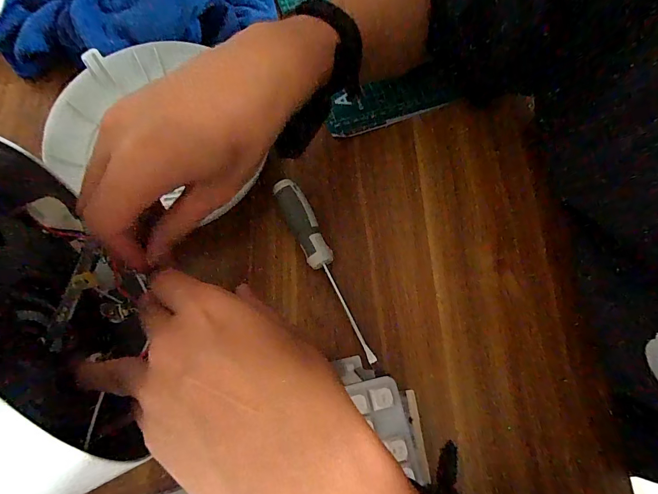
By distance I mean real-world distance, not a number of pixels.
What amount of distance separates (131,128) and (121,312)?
0.145 meters

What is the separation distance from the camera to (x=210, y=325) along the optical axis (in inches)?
6.24

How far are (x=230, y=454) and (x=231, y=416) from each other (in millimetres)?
13

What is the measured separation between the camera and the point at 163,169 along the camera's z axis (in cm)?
18.4

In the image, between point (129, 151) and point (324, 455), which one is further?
point (129, 151)

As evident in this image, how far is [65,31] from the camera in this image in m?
0.388

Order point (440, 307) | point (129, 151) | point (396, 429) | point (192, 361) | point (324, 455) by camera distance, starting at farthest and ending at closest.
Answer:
point (440, 307) > point (396, 429) > point (129, 151) > point (192, 361) > point (324, 455)

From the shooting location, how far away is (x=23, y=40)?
375 mm

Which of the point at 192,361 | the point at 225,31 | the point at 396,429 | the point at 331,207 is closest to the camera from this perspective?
the point at 192,361

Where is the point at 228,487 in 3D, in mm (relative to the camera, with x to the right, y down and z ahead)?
(-34, 82, 118)

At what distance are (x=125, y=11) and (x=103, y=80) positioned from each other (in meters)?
0.070

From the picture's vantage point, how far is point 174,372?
15.0 centimetres

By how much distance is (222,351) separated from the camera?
0.149 metres

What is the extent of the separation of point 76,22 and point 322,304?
0.382 m

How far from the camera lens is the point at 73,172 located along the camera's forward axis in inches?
14.22

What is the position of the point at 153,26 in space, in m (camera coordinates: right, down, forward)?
(-0.180, -0.226, 0.389)

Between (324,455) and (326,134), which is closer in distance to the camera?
(324,455)

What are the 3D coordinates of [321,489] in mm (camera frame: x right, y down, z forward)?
(-2, 78, 112)

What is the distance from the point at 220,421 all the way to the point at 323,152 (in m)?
0.300

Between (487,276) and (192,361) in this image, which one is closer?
(192,361)

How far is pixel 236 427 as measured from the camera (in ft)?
0.415

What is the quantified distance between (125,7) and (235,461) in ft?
1.417

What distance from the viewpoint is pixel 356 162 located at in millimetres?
381
